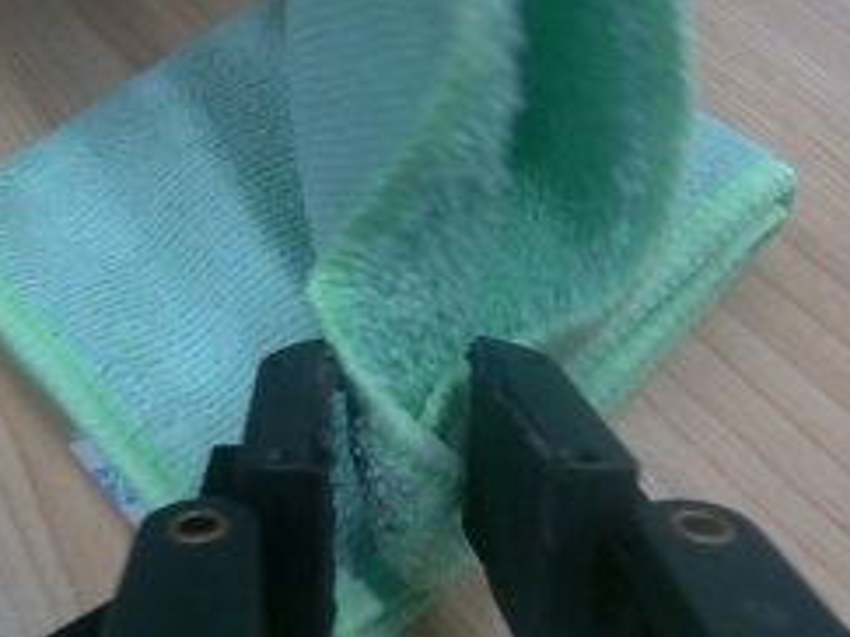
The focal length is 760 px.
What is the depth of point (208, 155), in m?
0.161
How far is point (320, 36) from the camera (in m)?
0.124
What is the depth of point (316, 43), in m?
0.125
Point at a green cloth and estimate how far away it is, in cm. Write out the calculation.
Pixel: (414, 169)
Endpoints: (104, 482), (684, 15)
Span in pixels = sqrt((684 - 104)^2 + (482 - 15)^2) = 745 px
Physical span ≈ 11.1 cm
Depth = focal length * physical span / span in pixels = 760 * 11.1 / 745 = 11.3 cm
